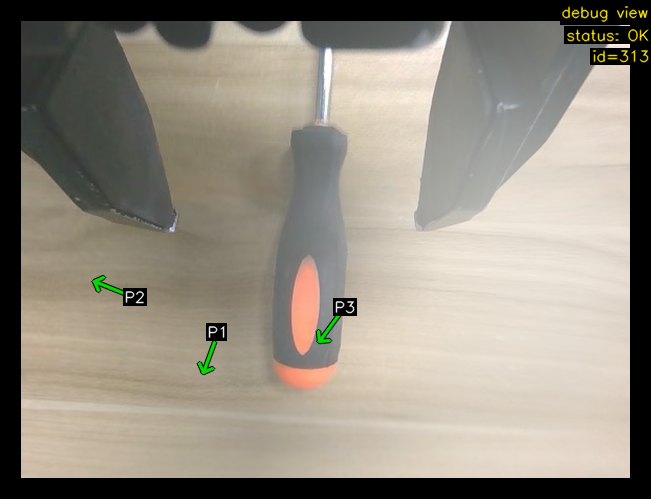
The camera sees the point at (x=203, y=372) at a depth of 0.165 m.
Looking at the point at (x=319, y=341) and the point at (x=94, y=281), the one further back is the point at (x=94, y=281).
